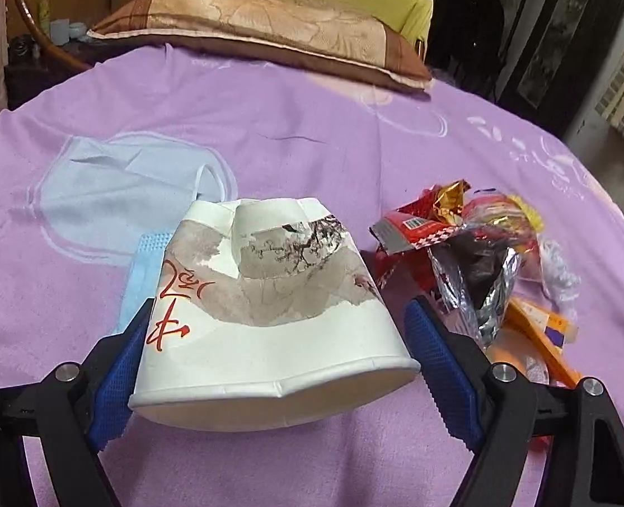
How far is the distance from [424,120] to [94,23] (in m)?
2.310

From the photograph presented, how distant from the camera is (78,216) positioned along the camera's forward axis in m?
0.185

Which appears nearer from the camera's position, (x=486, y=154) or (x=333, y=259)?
(x=333, y=259)

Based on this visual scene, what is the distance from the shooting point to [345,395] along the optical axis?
0.099 meters

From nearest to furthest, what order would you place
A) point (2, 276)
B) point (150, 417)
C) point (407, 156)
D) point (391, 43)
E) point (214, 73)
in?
point (150, 417)
point (2, 276)
point (407, 156)
point (214, 73)
point (391, 43)

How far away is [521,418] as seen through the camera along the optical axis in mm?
58

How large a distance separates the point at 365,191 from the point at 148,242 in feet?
0.617

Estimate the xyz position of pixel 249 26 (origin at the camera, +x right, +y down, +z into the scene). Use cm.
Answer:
(-9.2, -34.9, 44.3)

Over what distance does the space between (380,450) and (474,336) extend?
0.072 meters

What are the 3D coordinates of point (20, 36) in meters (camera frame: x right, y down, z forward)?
(-1.459, -1.039, 0.985)

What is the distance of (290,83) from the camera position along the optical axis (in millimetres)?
433

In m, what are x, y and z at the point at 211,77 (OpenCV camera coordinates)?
(-0.130, -0.228, 0.393)

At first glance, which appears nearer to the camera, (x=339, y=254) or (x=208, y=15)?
(x=339, y=254)

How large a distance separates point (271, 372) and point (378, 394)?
1.77 inches

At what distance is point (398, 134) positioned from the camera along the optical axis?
40.4 centimetres

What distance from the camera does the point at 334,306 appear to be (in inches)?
4.00

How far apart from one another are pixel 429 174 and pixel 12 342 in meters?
0.380

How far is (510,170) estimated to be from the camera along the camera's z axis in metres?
0.430

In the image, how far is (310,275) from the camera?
0.111 metres

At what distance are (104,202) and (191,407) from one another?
0.176 m

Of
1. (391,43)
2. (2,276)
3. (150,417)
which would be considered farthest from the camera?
(391,43)

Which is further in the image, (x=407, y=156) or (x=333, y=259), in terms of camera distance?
(x=407, y=156)

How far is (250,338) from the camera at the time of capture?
92 mm
